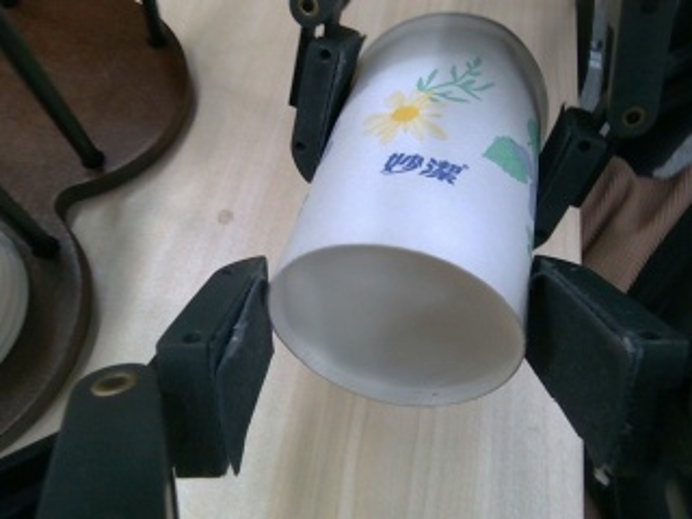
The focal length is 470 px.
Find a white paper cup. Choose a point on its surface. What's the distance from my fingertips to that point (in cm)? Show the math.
Where the fingertips would meet: at (395, 290), depth ≈ 11.4 cm
White paper cup: at (396, 297), depth ≈ 9.0 cm
Ahead = object depth - fingertip depth = 9.0 - 11.4 = -2.4 cm
Right of the fingertips ≈ -0.2 cm
Down from the fingertips ≈ 0.0 cm
Distance = sqrt(ahead^2 + right^2 + down^2) = sqrt((-2.4)^2 + (-0.2)^2 + 0.0^2) = 2.4 cm
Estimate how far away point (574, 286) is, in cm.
7.9
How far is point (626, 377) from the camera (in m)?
0.065
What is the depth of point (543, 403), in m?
0.174
